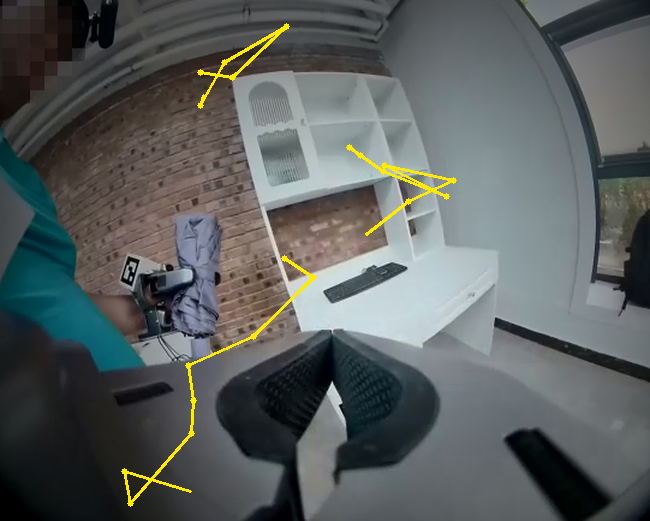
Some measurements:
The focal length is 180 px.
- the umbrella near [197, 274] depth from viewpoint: 27.4 cm
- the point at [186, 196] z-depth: 88.7 cm
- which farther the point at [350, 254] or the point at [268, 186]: the point at [350, 254]
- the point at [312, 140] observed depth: 72.1 cm
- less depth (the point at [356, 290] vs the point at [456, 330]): the point at [356, 290]
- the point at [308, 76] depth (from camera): 68.2 cm
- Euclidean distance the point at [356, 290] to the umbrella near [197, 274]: 69.6 cm
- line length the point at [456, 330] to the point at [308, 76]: 192.1 cm
